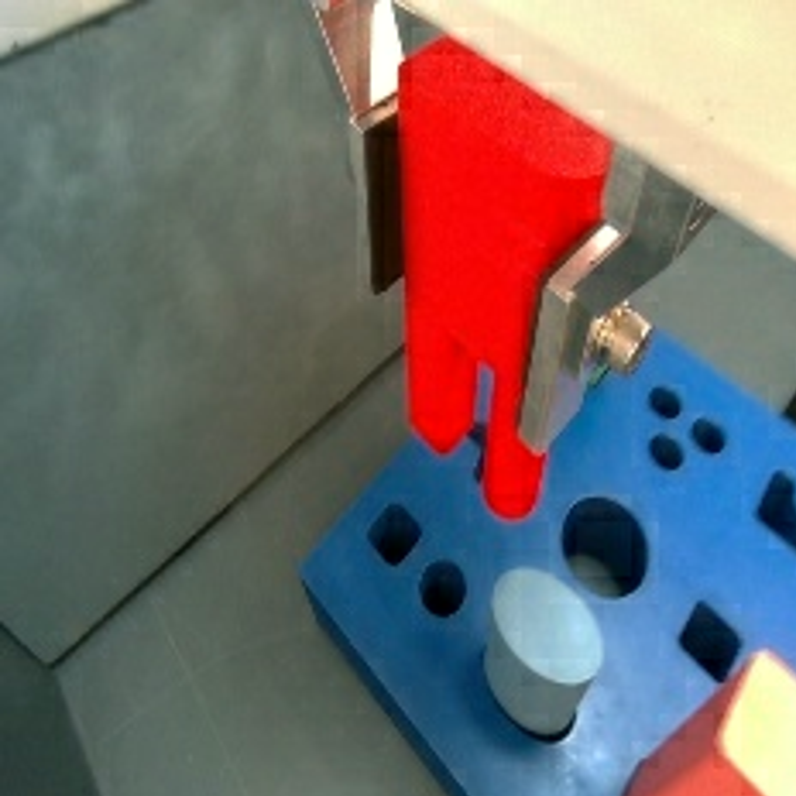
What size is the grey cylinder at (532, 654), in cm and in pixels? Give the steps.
True size: about 5.3 cm
Opposite edges: (505, 710), (566, 587)
Size in pixels = sqrt((566 - 505)^2 + (710 - 587)^2) = 137 px
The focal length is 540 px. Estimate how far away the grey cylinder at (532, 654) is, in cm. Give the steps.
Distance = focal length * true size / size in pixels = 540 * 5.3 / 137 = 20.9 cm
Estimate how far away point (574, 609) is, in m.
0.200
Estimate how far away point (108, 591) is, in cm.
30.2
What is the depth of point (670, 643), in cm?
24.4
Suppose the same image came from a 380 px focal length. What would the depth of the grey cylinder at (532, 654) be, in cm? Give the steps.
Distance = focal length * true size / size in pixels = 380 * 5.3 / 137 = 14.7 cm
